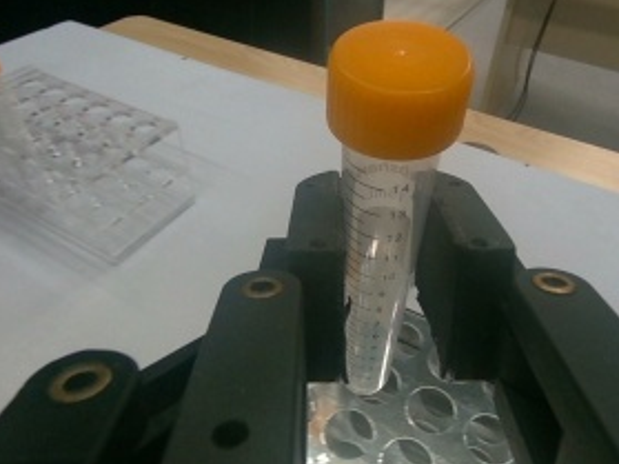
Measured from the camera, is pixel <524, 183> farther than the metal rack at <398, 429>?
(A) Yes
(B) No

A

Is it the case that pixel <429, 94> lies farther from the camera than pixel <569, 120>?
(A) No
(B) Yes

A

Tell me how far it is between the metal rack at <398, 429> and pixel <344, 120>.
(A) 14.5 cm
(B) 34.5 cm
(C) 22.4 cm
(D) 9.4 cm

A

How far does the camera sit from pixel <271, 376>?
(A) 2.8 cm
(B) 5.7 cm
(C) 1.3 cm

B

What's the camera depth reading for pixel <344, 120>?
(A) 15.5 cm
(B) 4.7 cm
(C) 10.4 cm
(D) 7.0 cm

D

